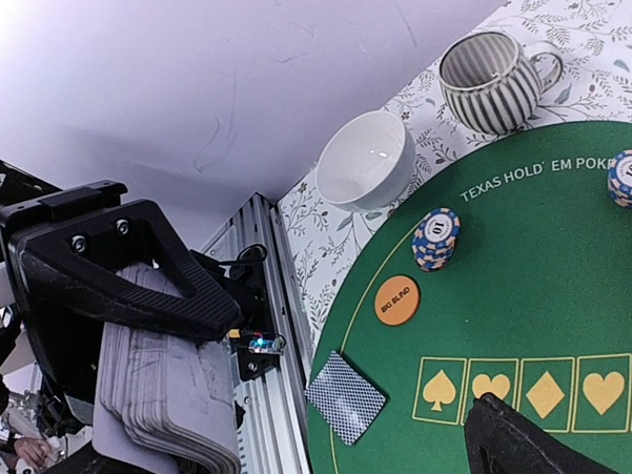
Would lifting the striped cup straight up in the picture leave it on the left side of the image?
no
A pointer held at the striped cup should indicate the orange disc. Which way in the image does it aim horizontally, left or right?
left
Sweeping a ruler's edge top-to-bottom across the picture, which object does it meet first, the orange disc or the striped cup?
the striped cup
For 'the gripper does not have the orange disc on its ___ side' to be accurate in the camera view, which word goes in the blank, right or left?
left
